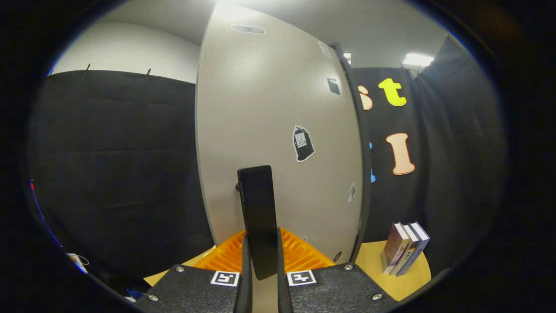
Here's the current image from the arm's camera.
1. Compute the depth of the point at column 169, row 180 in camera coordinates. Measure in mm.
About 928 mm.
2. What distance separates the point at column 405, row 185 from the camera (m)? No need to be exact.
0.86 m from the camera.
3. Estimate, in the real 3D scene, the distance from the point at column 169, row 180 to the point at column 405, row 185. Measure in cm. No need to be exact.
I get 163 cm.
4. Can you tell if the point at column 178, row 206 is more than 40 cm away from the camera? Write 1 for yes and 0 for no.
1
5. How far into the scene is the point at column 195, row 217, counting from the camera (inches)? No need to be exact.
I'd estimate 40 in.
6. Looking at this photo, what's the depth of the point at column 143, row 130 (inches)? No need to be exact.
That's 31 in.
